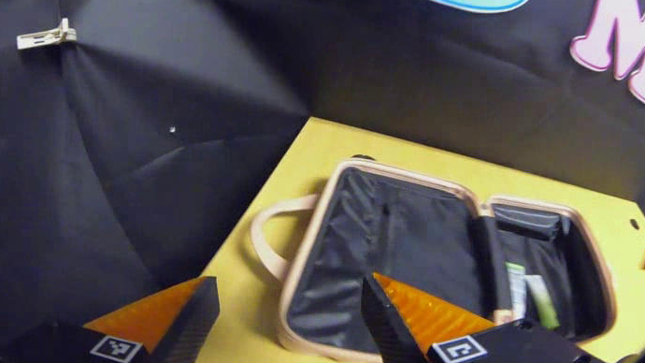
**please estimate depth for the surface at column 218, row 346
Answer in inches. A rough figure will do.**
Somewhere near 10 inches.

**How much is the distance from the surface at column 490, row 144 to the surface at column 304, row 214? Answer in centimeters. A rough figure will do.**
It's about 43 centimeters.

